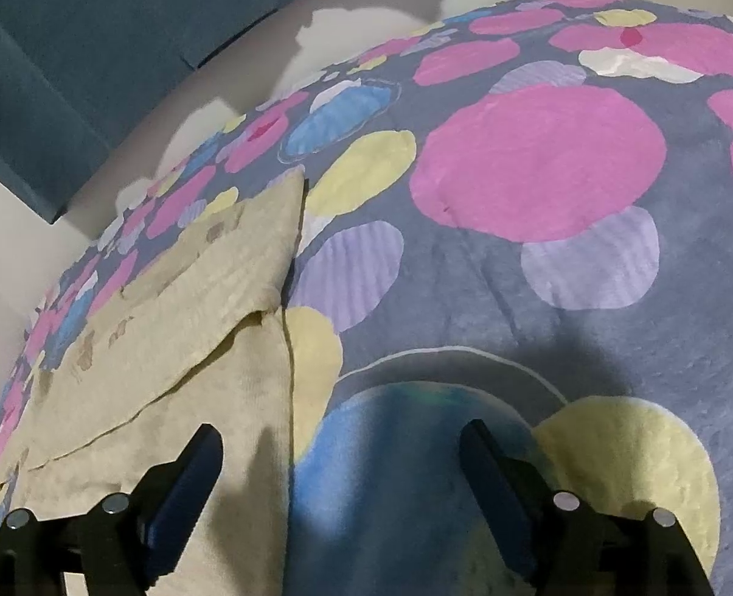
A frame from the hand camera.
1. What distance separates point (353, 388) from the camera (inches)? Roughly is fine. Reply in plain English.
Point (353, 388) sits 6 inches from the camera.
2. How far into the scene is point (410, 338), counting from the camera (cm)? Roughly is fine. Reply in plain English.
From the viewpoint of this photo, point (410, 338) is 15 centimeters away.
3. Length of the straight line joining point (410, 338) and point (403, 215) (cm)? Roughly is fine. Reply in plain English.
The Euclidean distance from point (410, 338) to point (403, 215) measures 9 centimeters.
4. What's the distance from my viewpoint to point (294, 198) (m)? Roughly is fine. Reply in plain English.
The camera is separated from point (294, 198) by 0.30 meters.
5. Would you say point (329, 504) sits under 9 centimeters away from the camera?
no
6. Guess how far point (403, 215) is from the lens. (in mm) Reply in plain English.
Point (403, 215) sits 215 millimeters from the camera.
